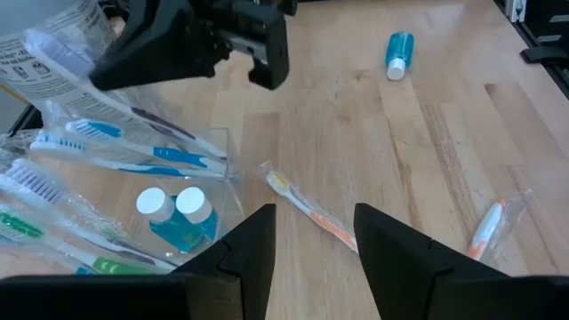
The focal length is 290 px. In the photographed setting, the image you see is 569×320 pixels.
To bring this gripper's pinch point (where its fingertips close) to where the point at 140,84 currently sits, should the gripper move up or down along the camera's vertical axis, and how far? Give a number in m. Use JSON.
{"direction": "up", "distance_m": 0.073}

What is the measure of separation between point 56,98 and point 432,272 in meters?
0.311

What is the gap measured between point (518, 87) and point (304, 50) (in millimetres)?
296

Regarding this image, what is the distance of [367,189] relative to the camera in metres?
0.308

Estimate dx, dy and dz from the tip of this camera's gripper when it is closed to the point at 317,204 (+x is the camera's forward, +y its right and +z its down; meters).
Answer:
(0.194, 0.022, 0.025)

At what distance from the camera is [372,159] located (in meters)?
0.329

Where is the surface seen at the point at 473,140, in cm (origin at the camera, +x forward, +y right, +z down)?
(33.1, 21.6, -2.5)

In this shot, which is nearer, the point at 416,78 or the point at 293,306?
the point at 293,306

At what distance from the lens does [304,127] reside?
364mm

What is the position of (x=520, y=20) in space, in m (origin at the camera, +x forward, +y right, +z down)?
(0.449, 0.368, -0.223)

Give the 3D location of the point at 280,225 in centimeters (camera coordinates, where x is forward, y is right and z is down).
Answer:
(29.4, -0.7, 6.4)

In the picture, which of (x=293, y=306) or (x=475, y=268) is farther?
(x=293, y=306)

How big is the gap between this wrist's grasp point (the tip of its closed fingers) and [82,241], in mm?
149

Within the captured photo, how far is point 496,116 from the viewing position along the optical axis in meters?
0.348

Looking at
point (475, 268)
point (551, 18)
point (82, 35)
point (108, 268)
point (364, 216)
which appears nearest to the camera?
point (475, 268)

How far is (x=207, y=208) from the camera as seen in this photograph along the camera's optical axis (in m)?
0.222

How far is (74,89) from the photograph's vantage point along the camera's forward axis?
0.821ft

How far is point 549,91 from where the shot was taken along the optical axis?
362 mm

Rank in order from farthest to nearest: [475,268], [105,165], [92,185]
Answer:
[92,185]
[105,165]
[475,268]

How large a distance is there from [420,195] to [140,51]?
281 millimetres

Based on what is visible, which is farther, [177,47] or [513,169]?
[513,169]

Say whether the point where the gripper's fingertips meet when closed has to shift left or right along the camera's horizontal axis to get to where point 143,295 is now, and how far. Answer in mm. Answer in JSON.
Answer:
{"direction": "left", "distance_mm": 28}

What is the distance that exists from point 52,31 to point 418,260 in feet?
0.934

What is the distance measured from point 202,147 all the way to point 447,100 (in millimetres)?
309

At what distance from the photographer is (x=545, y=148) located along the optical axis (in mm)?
318

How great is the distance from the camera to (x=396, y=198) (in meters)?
0.300

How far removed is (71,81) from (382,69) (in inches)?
14.49
